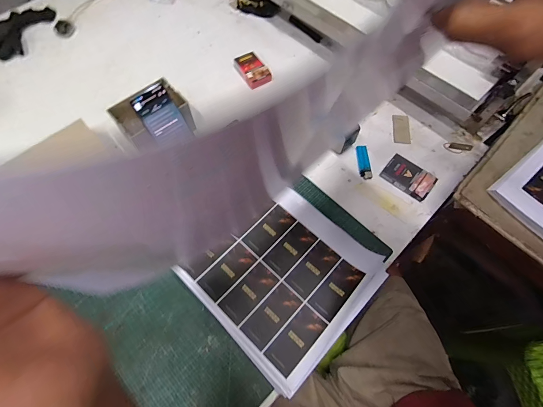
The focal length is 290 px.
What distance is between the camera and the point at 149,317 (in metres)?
0.516

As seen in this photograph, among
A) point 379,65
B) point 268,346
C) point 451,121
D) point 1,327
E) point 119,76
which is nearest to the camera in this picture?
point 1,327

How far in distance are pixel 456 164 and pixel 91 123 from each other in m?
0.873

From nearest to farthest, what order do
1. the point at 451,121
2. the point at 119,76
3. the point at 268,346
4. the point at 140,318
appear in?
the point at 268,346 < the point at 140,318 < the point at 451,121 < the point at 119,76

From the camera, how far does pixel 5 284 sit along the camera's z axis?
17.2 cm

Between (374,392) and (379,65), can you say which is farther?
(379,65)

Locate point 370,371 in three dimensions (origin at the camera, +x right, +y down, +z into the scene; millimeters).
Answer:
(192, 327, 568)

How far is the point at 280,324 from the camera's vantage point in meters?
0.452

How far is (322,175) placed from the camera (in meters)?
0.636

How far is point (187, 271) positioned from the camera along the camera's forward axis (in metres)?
0.485

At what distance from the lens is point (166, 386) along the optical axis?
18.53 inches

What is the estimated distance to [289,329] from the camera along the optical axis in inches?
17.70

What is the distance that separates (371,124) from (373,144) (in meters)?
0.056

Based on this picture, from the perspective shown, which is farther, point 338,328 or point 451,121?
point 451,121

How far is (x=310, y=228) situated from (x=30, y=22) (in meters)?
1.015

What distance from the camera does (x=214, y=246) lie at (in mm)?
507

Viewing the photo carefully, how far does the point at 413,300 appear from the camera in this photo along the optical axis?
2.108ft

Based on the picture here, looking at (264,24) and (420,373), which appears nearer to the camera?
(420,373)

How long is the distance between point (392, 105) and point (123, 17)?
0.816m

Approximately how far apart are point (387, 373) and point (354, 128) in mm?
501

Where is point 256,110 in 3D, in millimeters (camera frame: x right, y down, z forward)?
(-36, -218, 681)

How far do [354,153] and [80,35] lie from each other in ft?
2.739

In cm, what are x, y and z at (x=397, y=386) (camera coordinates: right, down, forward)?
(23.7, 34.4, 54.8)
